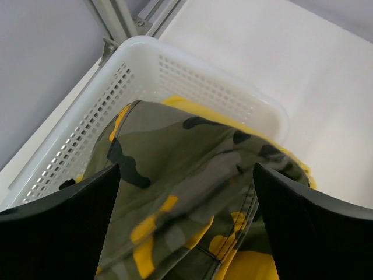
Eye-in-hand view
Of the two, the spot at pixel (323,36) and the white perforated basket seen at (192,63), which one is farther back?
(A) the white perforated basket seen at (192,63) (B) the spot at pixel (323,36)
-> B
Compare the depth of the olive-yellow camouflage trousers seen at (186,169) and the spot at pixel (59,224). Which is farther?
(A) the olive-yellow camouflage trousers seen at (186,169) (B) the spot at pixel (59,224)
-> A
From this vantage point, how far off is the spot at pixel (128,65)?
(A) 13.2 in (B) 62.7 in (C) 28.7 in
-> A
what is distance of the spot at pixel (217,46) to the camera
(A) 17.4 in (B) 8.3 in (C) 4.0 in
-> A
